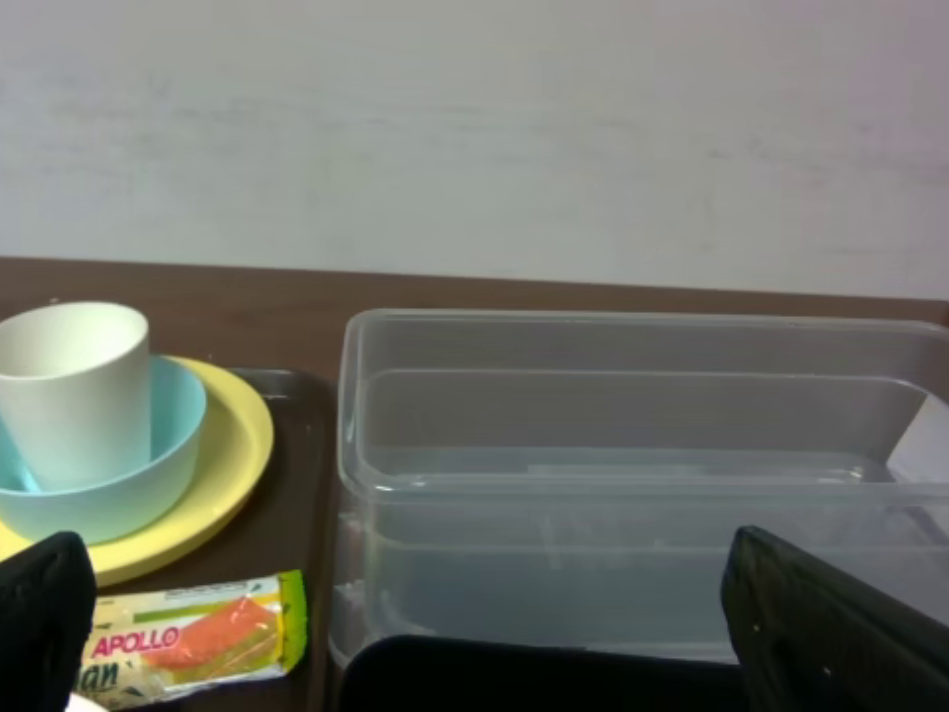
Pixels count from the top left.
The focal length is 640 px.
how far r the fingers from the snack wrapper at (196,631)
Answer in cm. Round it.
20 cm

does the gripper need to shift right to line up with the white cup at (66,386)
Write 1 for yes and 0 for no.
0

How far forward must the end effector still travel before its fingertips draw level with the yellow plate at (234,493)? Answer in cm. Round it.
19 cm

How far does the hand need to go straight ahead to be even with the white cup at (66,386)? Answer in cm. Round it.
17 cm

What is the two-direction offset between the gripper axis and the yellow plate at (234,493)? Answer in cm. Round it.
8 cm to the left, then 13 cm down

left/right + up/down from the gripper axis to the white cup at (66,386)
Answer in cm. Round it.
14 cm to the left, then 6 cm down

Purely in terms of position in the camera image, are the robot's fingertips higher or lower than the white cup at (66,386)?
lower

